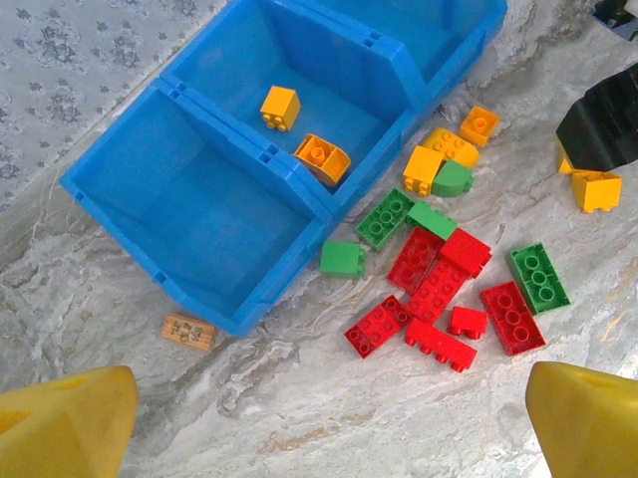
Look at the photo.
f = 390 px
Input: For the point at (503, 266) and the point at (70, 410), which is farther from the camera?
Output: The point at (503, 266).
Input: Figure out whether the point at (71, 253) or the small tan tile near (187, 333) is nearer the camera.
Output: The small tan tile near (187, 333).
Input: What's the as-the-crow-flies distance from the small tan tile near (187, 333) to the point at (534, 185)? No need to be exact.
Output: About 41 centimeters.
